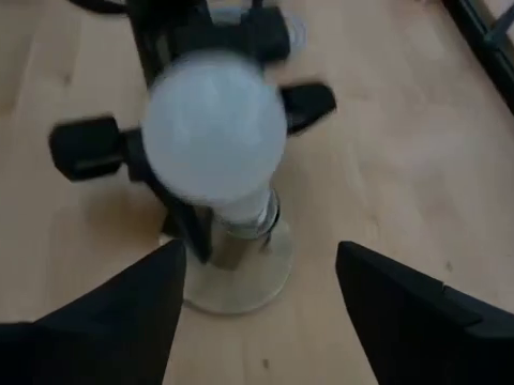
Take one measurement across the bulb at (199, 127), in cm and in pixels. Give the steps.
Physical size ≈ 5.5 cm
Endpoints: (146, 111), (282, 154)
Size in pixels = √((282 − 146)² + (154 − 111)²) = 143 px
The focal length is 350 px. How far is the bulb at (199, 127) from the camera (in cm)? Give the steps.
Depth = focal length × physical size ÷ size in pixels = 350 × 5.5 ÷ 143 = 13.5 cm
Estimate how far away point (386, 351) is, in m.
0.08
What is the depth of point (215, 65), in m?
0.13
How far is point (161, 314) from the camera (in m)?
0.08
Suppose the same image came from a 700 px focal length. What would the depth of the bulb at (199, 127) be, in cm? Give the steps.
Depth = focal length × physical size ÷ size in pixels = 700 × 5.5 ÷ 143 = 26.9 cm
